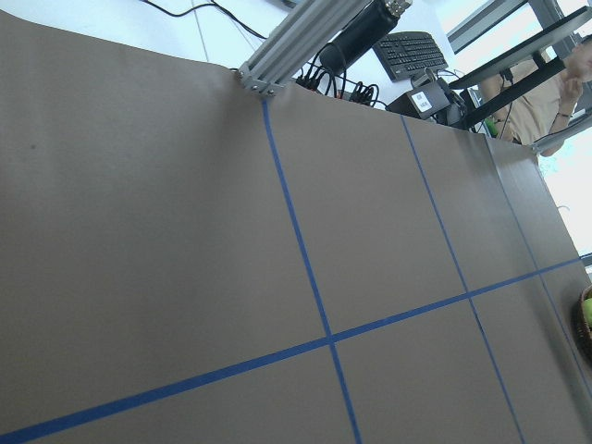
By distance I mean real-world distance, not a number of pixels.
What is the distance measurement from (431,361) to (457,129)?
0.689 meters

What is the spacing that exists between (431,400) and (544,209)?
1.021m

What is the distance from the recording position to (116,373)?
37.6 cm

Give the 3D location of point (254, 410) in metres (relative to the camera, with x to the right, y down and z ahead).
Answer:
(-0.043, 0.197, 0.453)

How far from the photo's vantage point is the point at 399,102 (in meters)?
1.088

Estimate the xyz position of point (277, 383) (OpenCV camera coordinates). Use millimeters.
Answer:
(-21, 180, 483)

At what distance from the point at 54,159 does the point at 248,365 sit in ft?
0.935

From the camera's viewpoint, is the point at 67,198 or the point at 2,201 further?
the point at 67,198

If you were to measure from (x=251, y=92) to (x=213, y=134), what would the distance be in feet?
0.376

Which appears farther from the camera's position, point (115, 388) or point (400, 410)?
point (400, 410)

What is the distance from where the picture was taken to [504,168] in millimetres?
1281

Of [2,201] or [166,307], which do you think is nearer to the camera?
[2,201]

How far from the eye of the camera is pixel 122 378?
0.378m

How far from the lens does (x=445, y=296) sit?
79.4 centimetres

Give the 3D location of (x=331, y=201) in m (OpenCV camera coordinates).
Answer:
(0.055, -0.035, 0.666)

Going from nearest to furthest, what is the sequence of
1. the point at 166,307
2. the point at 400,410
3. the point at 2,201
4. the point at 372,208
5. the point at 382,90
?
the point at 2,201
the point at 166,307
the point at 400,410
the point at 372,208
the point at 382,90

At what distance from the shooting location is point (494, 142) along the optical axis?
1.310 metres

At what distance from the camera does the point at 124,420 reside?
0.367m

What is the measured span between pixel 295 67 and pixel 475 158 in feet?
2.435

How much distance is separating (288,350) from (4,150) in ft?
1.161

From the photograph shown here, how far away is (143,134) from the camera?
481 millimetres

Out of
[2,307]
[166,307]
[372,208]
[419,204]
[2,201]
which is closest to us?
[2,307]

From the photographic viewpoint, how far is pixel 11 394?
32.2 cm
